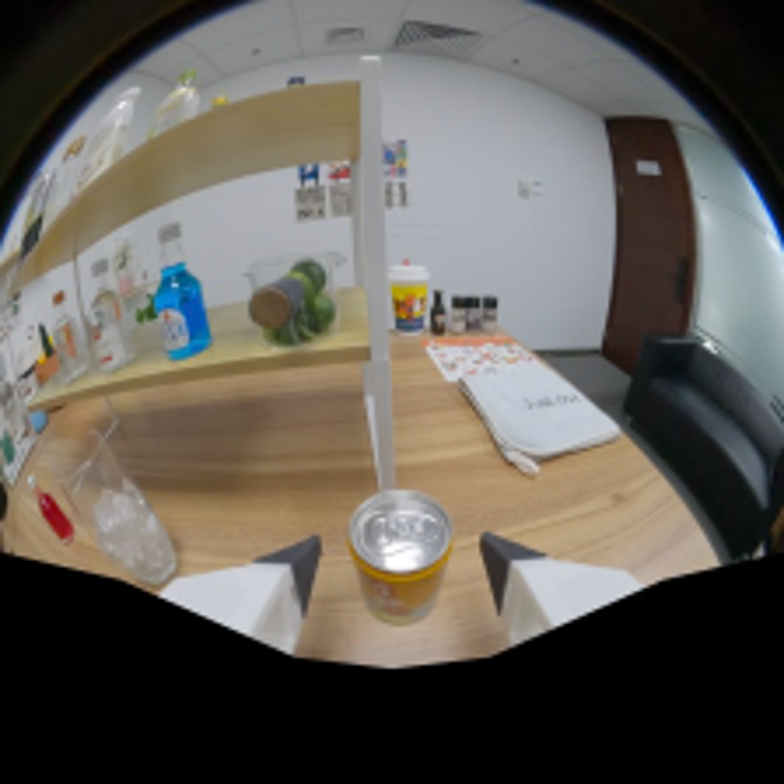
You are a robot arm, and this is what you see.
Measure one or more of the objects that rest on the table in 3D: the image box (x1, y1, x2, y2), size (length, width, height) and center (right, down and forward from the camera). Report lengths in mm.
yellow beverage can: [350, 490, 452, 626]; [53, 50, 96]; [5, 112, 164] mm

